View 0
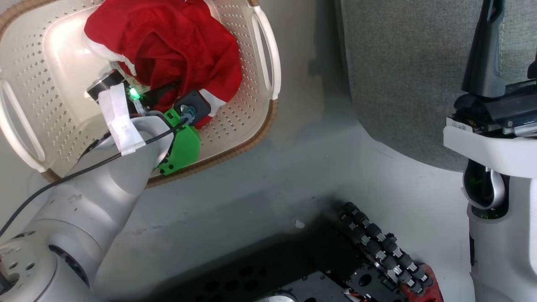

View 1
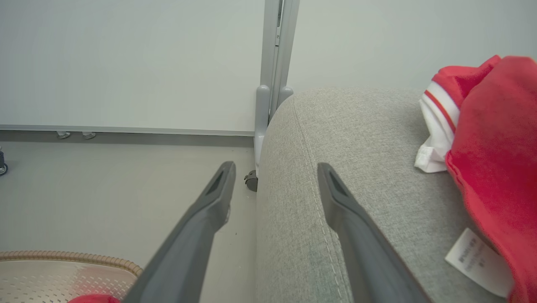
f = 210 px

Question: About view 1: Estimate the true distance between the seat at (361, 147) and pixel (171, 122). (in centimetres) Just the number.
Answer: 59.7

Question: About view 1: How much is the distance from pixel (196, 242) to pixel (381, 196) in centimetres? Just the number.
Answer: 13.6

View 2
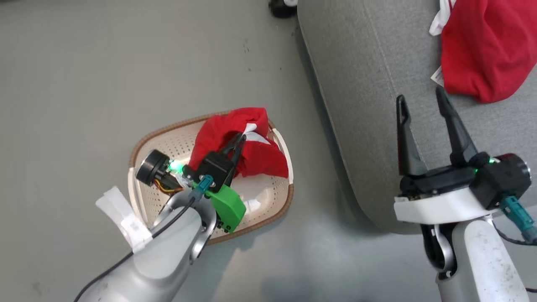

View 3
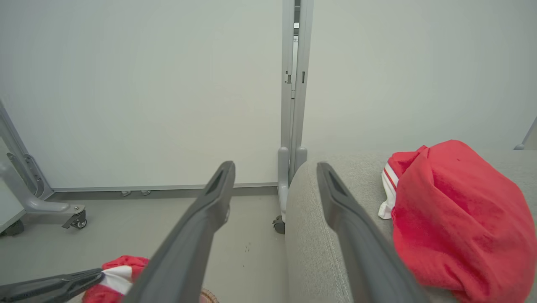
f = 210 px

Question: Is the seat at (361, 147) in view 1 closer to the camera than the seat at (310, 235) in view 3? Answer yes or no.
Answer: yes

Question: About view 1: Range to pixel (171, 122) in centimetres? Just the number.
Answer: 64.0

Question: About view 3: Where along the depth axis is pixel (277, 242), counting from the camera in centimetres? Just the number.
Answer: 66.3

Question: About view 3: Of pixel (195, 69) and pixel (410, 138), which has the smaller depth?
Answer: pixel (195, 69)

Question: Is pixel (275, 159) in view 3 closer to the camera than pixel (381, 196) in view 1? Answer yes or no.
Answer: no

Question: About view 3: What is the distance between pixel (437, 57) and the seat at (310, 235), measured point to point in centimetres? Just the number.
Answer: 70.4

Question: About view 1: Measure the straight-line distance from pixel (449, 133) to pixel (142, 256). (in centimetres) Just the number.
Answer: 53.6

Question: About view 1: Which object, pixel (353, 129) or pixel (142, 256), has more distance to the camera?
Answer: pixel (142, 256)

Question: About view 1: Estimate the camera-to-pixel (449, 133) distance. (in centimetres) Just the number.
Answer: 15.9

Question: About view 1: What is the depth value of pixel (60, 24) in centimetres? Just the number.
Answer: 45.8

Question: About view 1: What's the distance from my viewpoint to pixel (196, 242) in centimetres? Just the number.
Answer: 6.8

